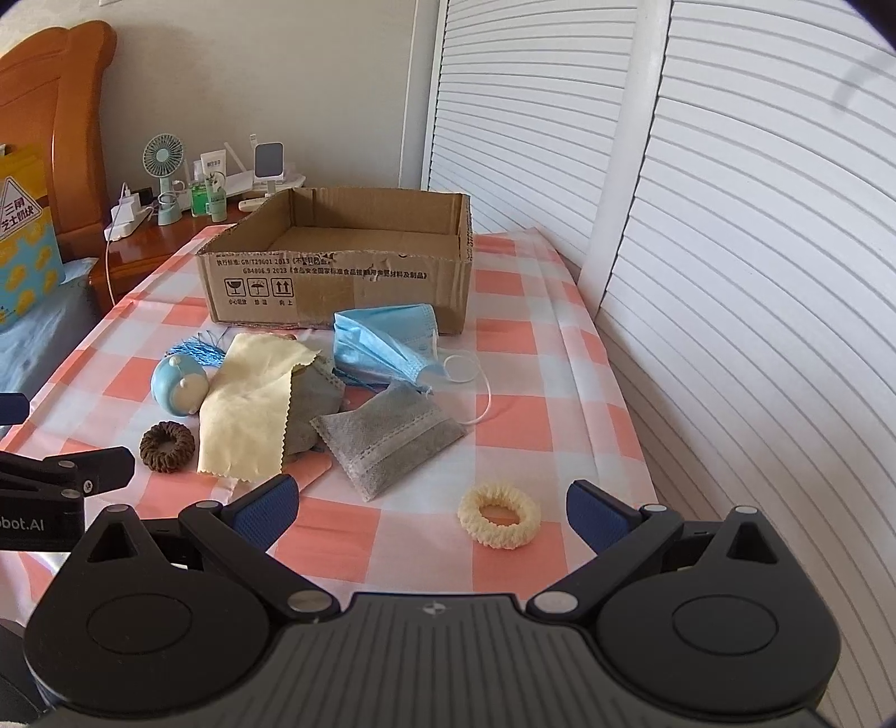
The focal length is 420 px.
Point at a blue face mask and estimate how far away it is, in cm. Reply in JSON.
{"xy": [384, 345], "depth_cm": 27.7}
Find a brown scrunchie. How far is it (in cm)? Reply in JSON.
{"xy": [169, 446], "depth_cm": 24.8}
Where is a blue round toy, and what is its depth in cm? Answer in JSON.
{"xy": [178, 385], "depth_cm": 25.5}
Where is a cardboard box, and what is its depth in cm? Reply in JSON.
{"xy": [318, 233], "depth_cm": 52.1}
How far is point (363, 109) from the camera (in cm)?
91.1
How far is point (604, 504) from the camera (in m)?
0.115
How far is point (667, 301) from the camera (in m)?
0.381
